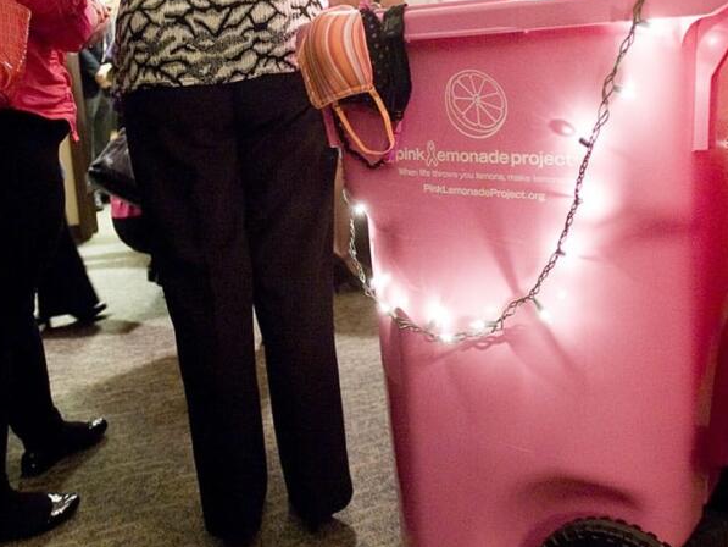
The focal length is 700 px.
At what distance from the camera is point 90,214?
13.7ft

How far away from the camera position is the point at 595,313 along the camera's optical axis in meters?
0.84

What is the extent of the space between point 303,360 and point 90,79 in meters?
2.87

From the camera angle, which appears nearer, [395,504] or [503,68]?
[503,68]

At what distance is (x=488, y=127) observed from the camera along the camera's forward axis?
2.78ft

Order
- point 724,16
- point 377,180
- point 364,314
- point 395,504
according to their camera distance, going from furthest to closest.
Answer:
point 364,314 → point 395,504 → point 377,180 → point 724,16

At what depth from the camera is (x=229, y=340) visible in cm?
113

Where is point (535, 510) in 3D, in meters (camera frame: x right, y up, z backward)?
(0.22, -0.30, -0.96)

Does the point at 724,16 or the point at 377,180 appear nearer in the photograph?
the point at 724,16

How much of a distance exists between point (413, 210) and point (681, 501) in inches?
19.0

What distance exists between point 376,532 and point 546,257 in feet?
2.16

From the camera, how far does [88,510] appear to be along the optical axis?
1.40 metres

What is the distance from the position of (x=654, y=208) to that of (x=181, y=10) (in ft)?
2.26

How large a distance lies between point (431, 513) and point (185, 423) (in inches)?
34.2

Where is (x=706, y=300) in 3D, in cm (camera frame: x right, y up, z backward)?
(40, -3, -84)

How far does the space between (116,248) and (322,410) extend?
3.24 metres

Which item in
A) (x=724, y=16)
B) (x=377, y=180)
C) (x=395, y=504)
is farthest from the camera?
(x=395, y=504)

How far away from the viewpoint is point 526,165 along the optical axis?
83cm

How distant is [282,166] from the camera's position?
1.07 metres

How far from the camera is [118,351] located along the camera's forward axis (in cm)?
228

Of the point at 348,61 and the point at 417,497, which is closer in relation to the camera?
the point at 348,61

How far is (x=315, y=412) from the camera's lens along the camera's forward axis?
1187 mm

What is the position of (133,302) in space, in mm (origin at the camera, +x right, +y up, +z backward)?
(-948, -109, -2881)
